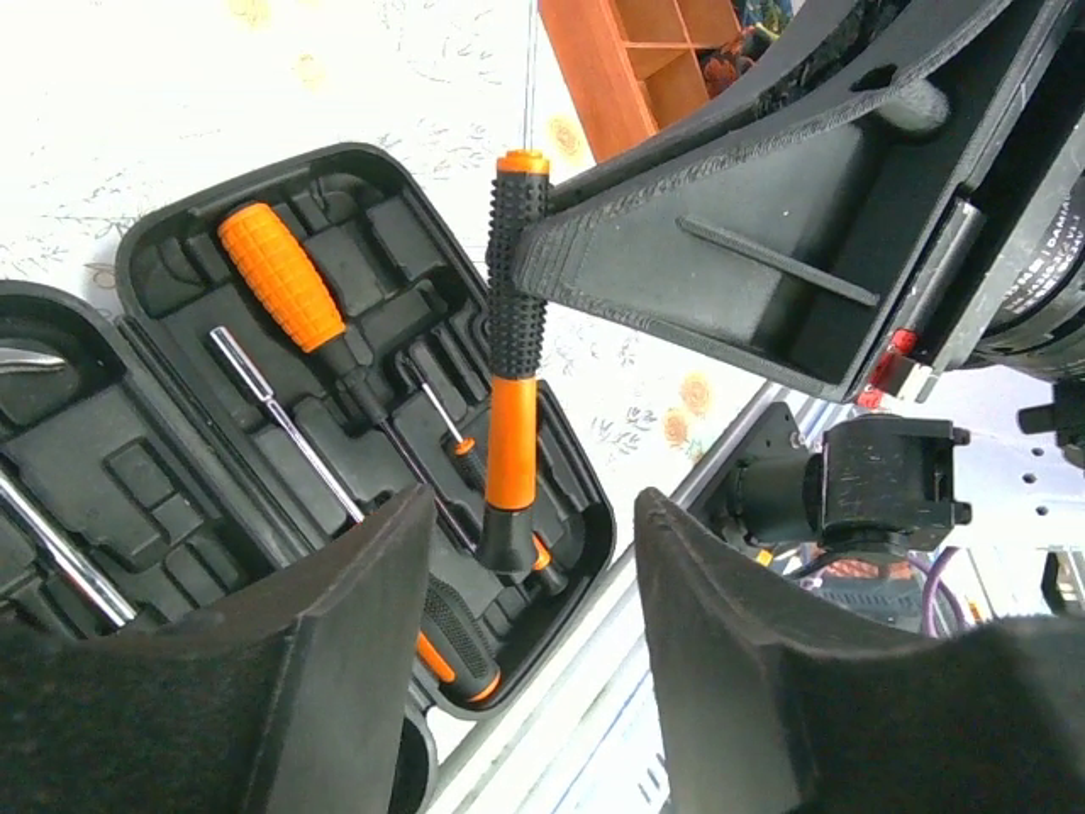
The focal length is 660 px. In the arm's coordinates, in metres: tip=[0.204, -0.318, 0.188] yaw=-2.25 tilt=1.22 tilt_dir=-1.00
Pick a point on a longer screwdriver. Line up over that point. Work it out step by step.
Longer screwdriver: pixel (265, 253)
Going straight down, the gripper lands at: (524, 499)
Gap right in the image: about -0.020 m
Gap up in the image: about 0.108 m
Image right, in the arm's axes = (cos(yaw), sin(yaw)) = (cos(-2.25), sin(-2.25)) = (-0.628, -0.778)
Image up, in the arm's axes = (-sin(yaw), cos(yaw)) = (0.778, -0.628)
Move = gap right * image right + gap up * image up = -0.020 * (-0.628, -0.778) + 0.108 * (0.778, -0.628) = (0.097, -0.052) m
Goal = tip + move = (0.204, -0.318) + (0.097, -0.052) = (0.301, -0.370) m
Length of the move = sqrt(0.097^2 + (-0.052)^2) = 0.110 m
Lined up before moving (within 0.02 m)? 0.110 >= 0.02, so no
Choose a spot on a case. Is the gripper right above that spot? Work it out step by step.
Case: pixel (141, 445)
Going straight down, the gripper lands at: (524, 499)
Gap right in the image: about -0.053 m
Gap up in the image: about 0.026 m
Image right, in the arm's axes = (cos(yaw), sin(yaw)) = (cos(-2.25), sin(-2.25)) = (-0.628, -0.778)
Image up, in the arm's axes = (-sin(yaw), cos(yaw)) = (0.778, -0.628)
Move = gap right * image right + gap up * image up = -0.053 * (-0.628, -0.778) + 0.026 * (0.778, -0.628) = (0.054, 0.025) m
Goal = tip + move = (0.204, -0.318) + (0.054, 0.025) = (0.258, -0.293) m
Length of the move = sqrt(0.054^2 + 0.025^2) = 0.060 m
Lined up (within 0.02 m)? 0.060 >= 0.02, so no
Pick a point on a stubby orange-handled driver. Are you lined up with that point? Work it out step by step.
Stubby orange-handled driver: pixel (521, 187)
Going straight down, the gripper lands at: (524, 499)
Gap right in the image: about -0.025 m
Gap up in the image: about 0.056 m
Image right, in the arm's axes = (cos(yaw), sin(yaw)) = (cos(-2.25), sin(-2.25)) = (-0.628, -0.778)
Image up, in the arm's axes = (-sin(yaw), cos(yaw)) = (0.778, -0.628)
Move = gap right * image right + gap up * image up = -0.025 * (-0.628, -0.778) + 0.056 * (0.778, -0.628) = (0.059, -0.016) m
Goal = tip + move = (0.204, -0.318) + (0.059, -0.016) = (0.263, -0.334) m
Length of the move = sqrt(0.059^2 + (-0.016)^2) = 0.061 m
Lined up (within 0.02 m)? 0.061 >= 0.02, so no
